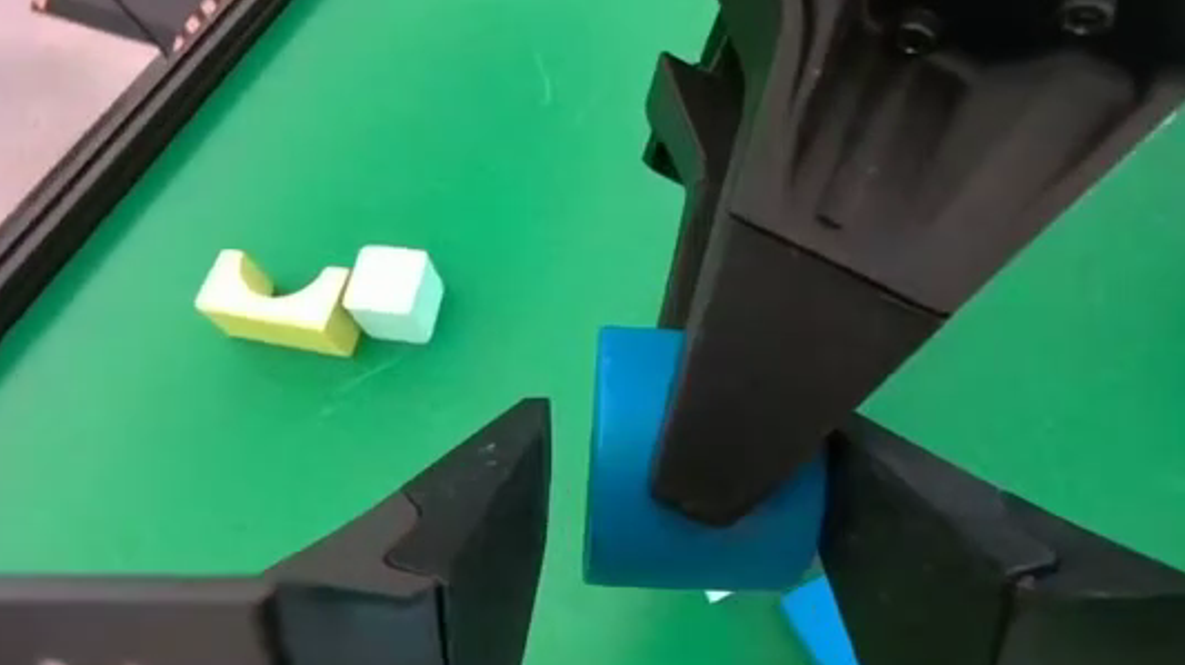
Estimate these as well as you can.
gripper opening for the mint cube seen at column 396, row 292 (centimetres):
4.0
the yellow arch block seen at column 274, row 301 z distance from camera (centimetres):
29.1
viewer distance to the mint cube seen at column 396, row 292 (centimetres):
29.0
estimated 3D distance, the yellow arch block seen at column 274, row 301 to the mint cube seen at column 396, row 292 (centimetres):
5.0
